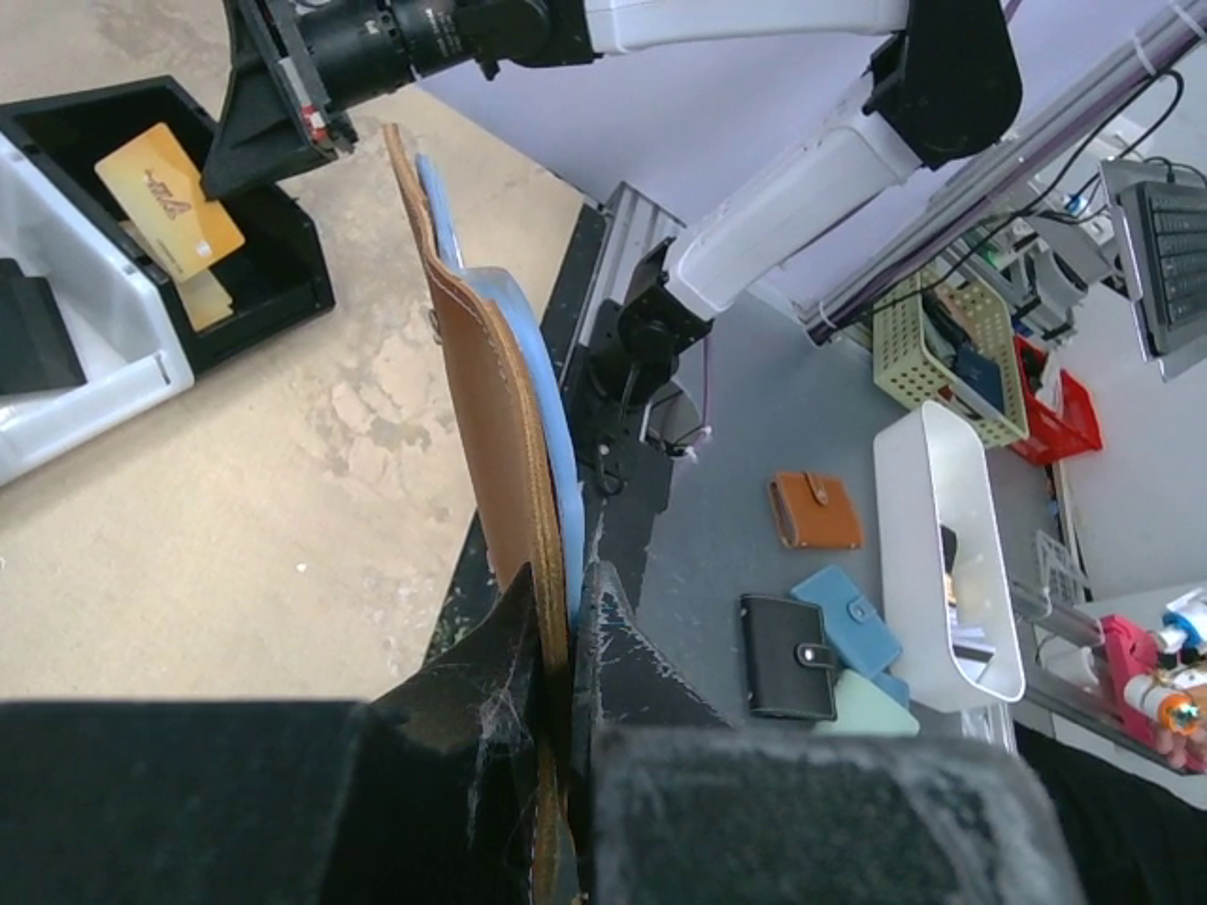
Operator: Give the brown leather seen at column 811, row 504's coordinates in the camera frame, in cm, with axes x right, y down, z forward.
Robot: 20.1, 4.6, 74.2
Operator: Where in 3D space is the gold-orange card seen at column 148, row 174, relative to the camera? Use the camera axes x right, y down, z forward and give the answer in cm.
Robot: -29.4, -18.0, 45.8
